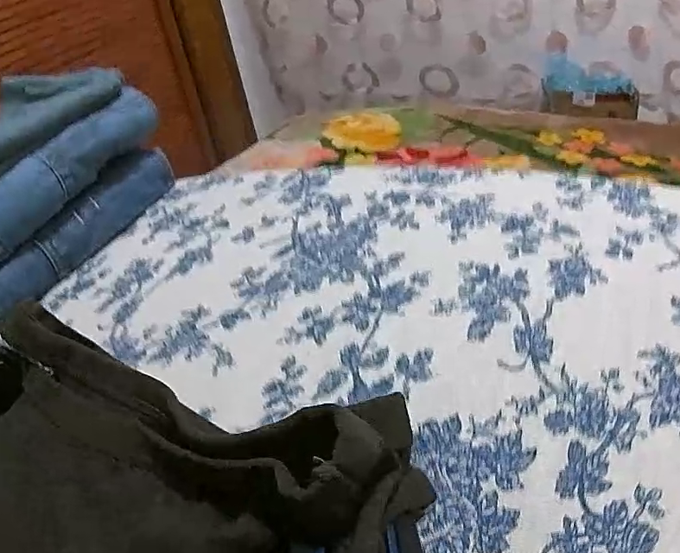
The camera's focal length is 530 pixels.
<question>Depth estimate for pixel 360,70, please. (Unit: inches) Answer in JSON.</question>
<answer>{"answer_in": 83.1}</answer>
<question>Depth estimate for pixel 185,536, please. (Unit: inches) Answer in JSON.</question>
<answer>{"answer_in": 5.4}</answer>
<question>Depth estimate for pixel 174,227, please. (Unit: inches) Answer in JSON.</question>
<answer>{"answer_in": 15.6}</answer>
